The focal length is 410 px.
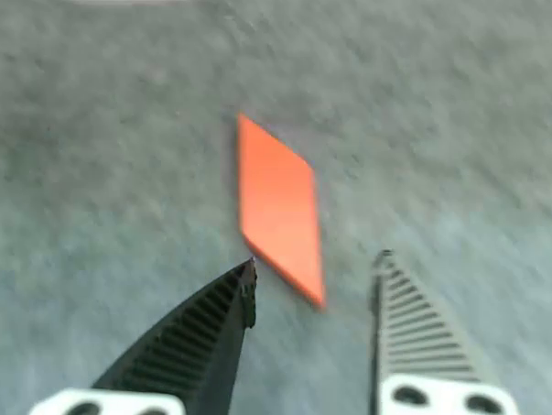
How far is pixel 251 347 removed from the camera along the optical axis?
0.448 feet

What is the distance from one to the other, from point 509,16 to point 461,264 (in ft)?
0.385

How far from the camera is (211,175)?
0.162 metres

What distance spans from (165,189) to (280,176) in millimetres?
45

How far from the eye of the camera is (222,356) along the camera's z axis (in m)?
0.097

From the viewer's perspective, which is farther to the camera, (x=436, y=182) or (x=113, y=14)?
(x=113, y=14)

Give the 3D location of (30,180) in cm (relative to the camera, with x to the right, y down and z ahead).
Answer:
(-9.7, -1.1, 16.5)

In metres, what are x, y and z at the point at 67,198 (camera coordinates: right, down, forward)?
(-0.081, -0.004, 0.161)

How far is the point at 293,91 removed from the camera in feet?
0.572

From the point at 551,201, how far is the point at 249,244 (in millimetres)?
111

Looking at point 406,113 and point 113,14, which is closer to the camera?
point 406,113

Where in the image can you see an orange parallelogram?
(278,208)

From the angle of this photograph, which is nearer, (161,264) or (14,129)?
(161,264)

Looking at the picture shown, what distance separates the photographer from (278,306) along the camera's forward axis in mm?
141

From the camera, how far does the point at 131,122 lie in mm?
173

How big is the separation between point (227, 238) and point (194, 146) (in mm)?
42

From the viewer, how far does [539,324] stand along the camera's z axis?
5.30 inches

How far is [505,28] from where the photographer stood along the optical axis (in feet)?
0.592
